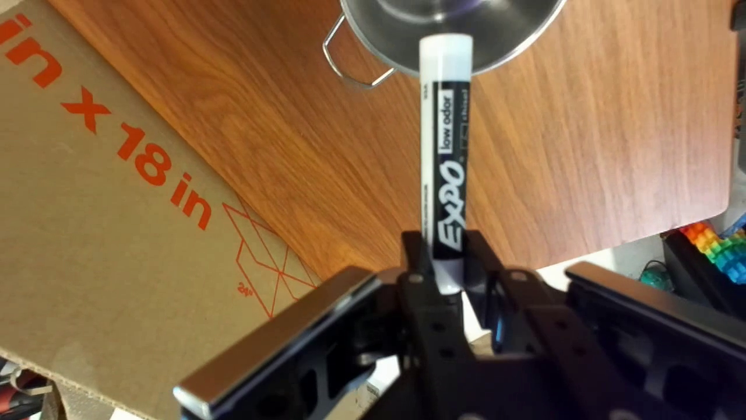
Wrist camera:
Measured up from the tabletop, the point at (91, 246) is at 0.11 meters.
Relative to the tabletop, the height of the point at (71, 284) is 0.13 meters.
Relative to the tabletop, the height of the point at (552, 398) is 0.22 meters.
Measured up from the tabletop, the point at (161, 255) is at 0.09 meters.
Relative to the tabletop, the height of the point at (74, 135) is 0.06 meters.
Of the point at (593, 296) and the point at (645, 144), the point at (645, 144) is lower.
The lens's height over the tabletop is 0.25 meters.
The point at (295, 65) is 0.00 meters above the tabletop.
